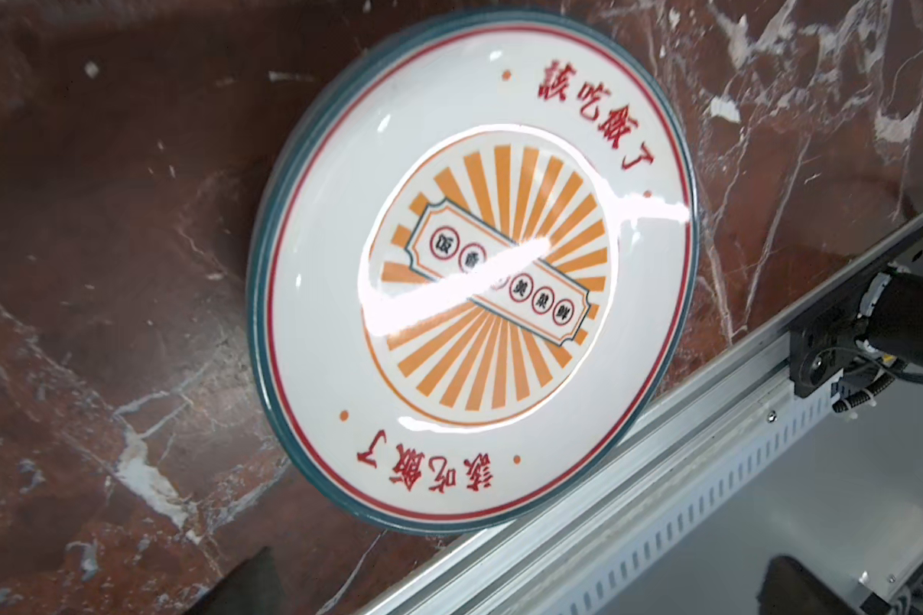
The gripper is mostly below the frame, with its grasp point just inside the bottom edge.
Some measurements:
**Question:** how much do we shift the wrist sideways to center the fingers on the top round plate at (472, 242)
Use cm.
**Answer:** 1.6 cm left

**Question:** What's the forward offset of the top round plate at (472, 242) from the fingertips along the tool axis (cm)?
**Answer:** ~13.4 cm

